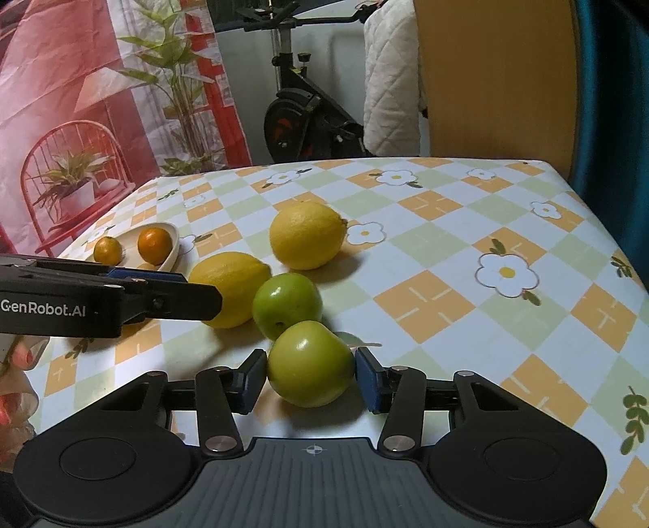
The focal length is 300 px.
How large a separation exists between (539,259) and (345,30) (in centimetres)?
139.9

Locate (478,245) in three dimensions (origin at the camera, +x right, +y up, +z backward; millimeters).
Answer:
(150, 35, -244)

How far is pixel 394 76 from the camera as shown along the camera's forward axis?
60.3 cm

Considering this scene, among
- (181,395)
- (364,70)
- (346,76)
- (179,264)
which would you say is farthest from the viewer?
(346,76)

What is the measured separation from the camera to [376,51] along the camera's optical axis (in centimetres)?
60.7

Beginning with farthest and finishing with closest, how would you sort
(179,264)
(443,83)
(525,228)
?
(443,83)
(179,264)
(525,228)

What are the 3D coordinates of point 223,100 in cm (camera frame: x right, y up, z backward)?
(-35.9, 74.4, -102.7)

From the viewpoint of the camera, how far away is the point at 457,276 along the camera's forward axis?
0.223 m

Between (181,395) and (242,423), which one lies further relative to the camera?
(242,423)

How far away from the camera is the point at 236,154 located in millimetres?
1176

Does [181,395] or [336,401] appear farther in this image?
[336,401]

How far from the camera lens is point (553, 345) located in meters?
0.153

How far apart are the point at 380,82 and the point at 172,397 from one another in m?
0.818

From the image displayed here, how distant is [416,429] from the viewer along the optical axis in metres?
0.063

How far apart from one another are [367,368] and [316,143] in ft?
4.238

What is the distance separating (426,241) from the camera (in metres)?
0.264

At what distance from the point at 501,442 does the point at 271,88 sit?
180.3 centimetres

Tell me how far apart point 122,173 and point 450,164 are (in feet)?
3.483

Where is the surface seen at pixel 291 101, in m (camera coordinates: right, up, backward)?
(-0.089, 0.802, -1.151)

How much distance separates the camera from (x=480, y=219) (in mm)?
273

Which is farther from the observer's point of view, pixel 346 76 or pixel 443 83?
pixel 346 76

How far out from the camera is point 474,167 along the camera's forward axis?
37.3 cm

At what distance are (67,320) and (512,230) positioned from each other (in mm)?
338
